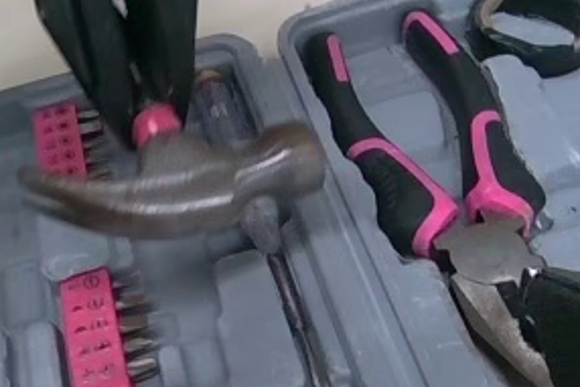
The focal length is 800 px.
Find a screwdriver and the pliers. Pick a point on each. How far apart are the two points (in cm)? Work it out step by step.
Screwdriver: at (224, 118), depth ≈ 27.2 cm
Pliers: at (485, 256), depth ≈ 22.4 cm
Offset across the image ≈ 8.4 cm
Depth offset = 27.2 - 22.4 = 4.8 cm
Total distance = sqrt(offset across the image^2 + depth offset^2) = sqrt(8.4^2 + 4.8^2) = 9.7 cm
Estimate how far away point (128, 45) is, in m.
0.203
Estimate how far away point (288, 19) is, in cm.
29.2
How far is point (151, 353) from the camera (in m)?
0.227
